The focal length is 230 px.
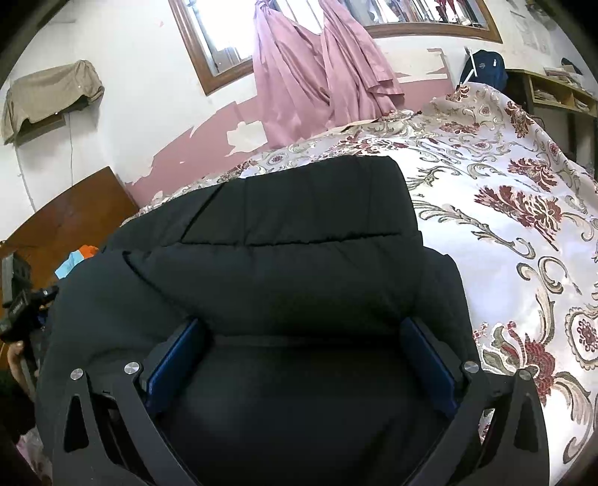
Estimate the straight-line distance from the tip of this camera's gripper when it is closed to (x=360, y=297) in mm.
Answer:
43

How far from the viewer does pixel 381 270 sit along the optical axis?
10.2 cm

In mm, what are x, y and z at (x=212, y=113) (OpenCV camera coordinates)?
(-470, -738, 996)

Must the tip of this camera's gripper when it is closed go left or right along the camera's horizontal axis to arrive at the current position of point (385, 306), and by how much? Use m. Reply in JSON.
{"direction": "right", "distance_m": 0.037}

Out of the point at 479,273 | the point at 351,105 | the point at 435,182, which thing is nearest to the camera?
the point at 479,273

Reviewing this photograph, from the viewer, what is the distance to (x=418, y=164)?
0.939 ft

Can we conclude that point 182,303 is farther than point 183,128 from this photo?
No

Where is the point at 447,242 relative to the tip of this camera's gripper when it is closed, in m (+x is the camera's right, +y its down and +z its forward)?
(0.117, -0.044, 0.029)

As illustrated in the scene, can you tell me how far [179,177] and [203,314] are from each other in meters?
1.402

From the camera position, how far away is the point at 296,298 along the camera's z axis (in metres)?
0.102

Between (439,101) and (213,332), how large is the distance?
1.131 m

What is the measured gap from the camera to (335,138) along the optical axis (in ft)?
2.527

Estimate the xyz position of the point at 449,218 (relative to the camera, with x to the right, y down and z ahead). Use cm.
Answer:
(13.8, -3.1, 18.1)

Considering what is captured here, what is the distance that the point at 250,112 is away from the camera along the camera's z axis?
39.09 inches

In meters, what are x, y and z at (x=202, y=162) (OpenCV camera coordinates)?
(-0.565, -0.514, 1.159)

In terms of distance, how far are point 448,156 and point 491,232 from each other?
29.4cm

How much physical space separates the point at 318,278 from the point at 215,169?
1280 millimetres

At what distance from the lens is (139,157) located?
1.132 meters

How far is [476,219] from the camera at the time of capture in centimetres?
17.2

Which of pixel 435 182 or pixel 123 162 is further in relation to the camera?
pixel 123 162

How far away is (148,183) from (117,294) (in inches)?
60.09

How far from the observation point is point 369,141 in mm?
376

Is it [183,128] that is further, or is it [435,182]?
[183,128]

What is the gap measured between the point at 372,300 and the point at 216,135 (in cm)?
126.7

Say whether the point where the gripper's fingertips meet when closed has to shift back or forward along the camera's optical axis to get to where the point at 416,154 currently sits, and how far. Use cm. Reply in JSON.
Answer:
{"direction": "forward", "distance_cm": 18.6}

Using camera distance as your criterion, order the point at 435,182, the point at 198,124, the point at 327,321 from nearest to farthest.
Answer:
the point at 327,321, the point at 435,182, the point at 198,124

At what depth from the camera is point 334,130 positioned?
929 mm
